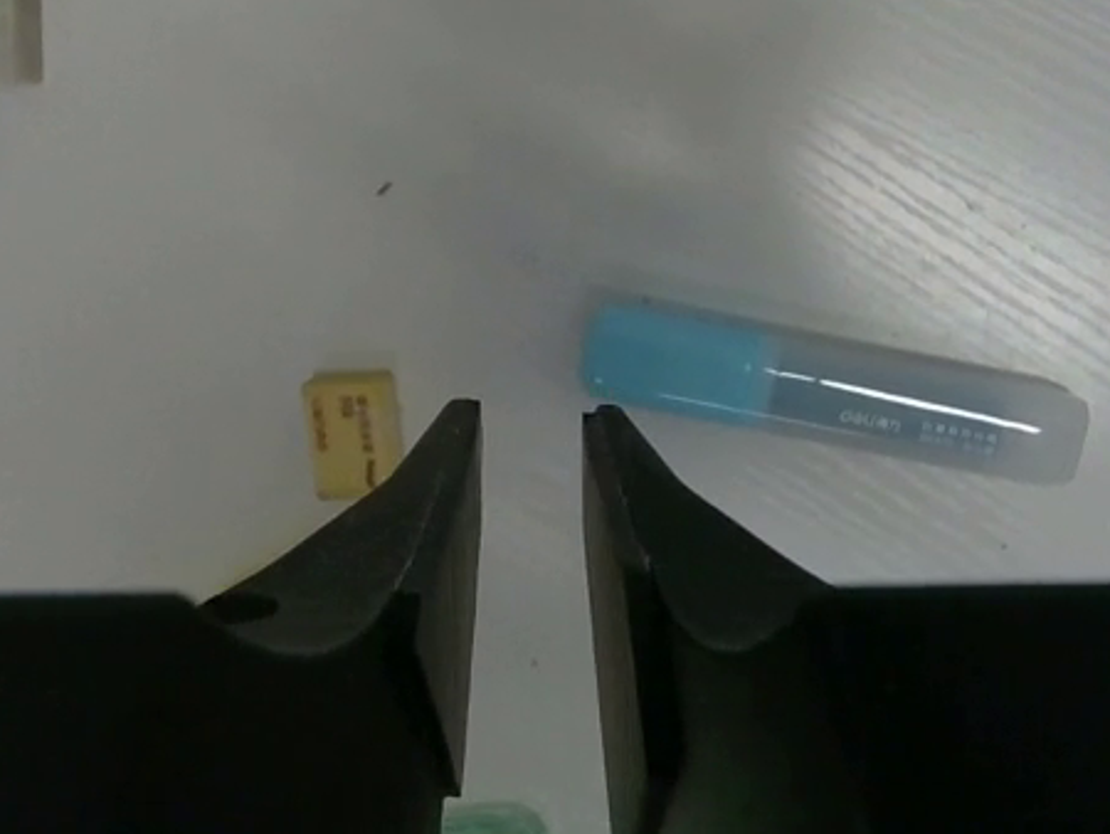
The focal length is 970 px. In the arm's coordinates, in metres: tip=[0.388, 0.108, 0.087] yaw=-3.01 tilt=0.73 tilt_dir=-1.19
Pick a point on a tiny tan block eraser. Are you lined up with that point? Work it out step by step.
Tiny tan block eraser: pixel (351, 430)
Where the gripper would land if lowered vertically: (611, 313)
Gap right in the image ≈ -0.068 m
Gap up in the image ≈ -0.034 m
Image right, in the arm's axes = (cos(yaw), sin(yaw)) = (cos(-3.01), sin(-3.01)) = (-0.991, -0.131)
Image up, in the arm's axes = (-sin(yaw), cos(yaw)) = (0.131, -0.991)
Move = gap right · image right + gap up · image up = -0.068 · (-0.991, -0.131) + (-0.034) · (0.131, -0.991) = (0.063, 0.043) m
New position = tip + move = (0.388, 0.108) + (0.063, 0.043) = (0.451, 0.151) m
Distance to move = √(0.063² + 0.043²) = 0.076 m
Lined up (within 0.02 m)? 0.076 ≥ 0.02, so no
